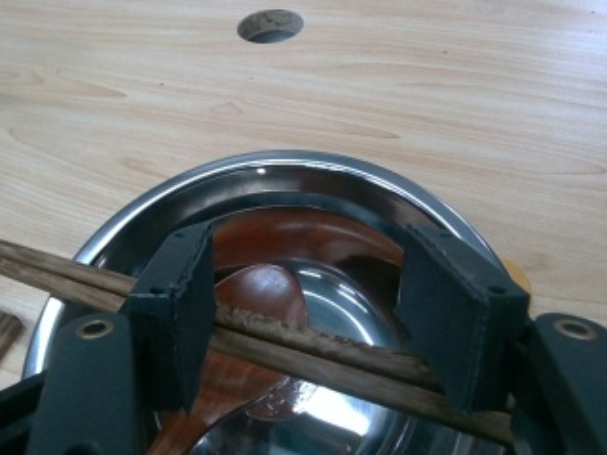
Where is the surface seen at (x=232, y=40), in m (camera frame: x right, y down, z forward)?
(-0.052, -0.136, 0.295)

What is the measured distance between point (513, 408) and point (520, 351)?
0.011m

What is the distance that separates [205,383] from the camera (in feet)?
0.394

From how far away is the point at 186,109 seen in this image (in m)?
0.251

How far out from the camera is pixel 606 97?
0.781ft

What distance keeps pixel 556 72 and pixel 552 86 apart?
14 mm

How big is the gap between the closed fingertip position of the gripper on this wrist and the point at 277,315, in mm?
44

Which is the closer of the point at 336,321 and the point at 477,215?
the point at 336,321

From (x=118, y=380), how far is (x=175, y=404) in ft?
0.064

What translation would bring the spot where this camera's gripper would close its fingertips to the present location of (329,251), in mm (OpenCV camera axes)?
(9, 2, 45)

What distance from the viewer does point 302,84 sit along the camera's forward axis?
26.0 centimetres

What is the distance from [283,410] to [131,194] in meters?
0.134

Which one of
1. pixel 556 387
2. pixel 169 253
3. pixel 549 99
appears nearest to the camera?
pixel 556 387

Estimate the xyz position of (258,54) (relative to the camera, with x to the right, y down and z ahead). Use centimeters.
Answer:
(-3.1, -12.0, 28.3)

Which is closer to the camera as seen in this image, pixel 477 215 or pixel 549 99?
pixel 477 215

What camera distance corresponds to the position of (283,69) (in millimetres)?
270

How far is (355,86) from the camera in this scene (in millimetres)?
256

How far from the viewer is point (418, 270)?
9.2 cm

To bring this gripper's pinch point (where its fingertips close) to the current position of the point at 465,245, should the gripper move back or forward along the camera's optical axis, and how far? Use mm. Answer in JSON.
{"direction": "back", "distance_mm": 22}

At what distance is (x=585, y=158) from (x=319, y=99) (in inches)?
5.55

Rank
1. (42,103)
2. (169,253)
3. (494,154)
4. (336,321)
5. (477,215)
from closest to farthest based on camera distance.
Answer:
1. (169,253)
2. (336,321)
3. (477,215)
4. (494,154)
5. (42,103)

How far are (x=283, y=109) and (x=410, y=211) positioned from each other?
135 mm

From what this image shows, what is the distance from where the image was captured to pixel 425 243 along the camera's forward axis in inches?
3.60

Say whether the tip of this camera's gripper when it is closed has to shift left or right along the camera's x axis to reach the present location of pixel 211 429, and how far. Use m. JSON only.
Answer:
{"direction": "left", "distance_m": 0.025}

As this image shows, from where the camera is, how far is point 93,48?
0.985 ft

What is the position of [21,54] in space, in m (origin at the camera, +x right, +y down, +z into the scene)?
(-0.219, -0.135, 0.303)
